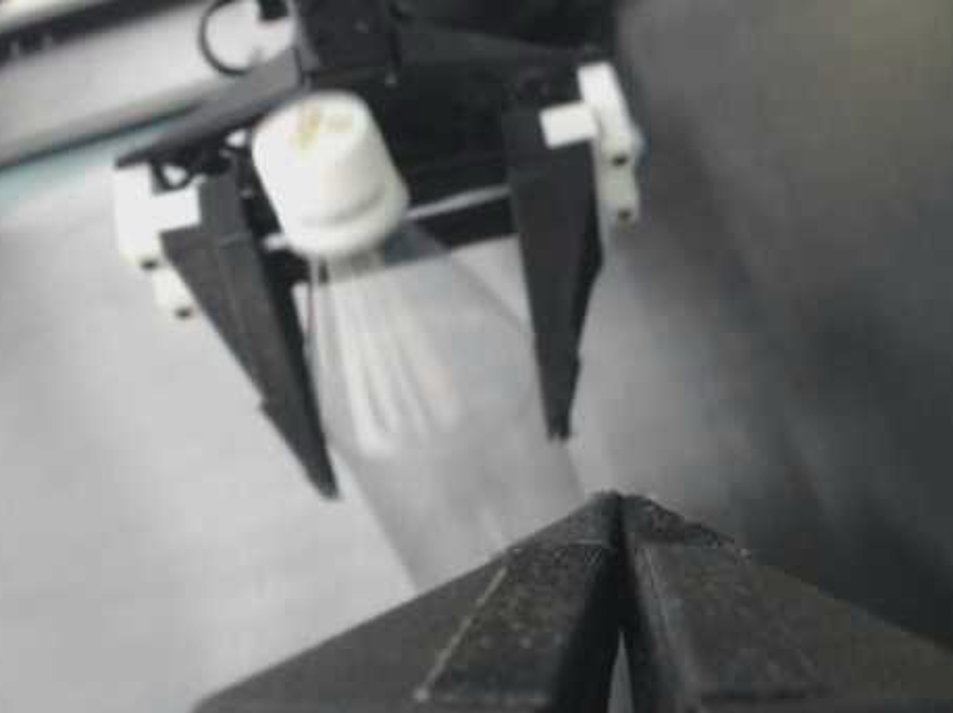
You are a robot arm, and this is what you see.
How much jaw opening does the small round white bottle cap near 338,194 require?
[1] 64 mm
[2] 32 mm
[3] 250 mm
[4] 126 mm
[2] 32 mm

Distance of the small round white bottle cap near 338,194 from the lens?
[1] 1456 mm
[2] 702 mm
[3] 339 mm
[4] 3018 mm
[3] 339 mm

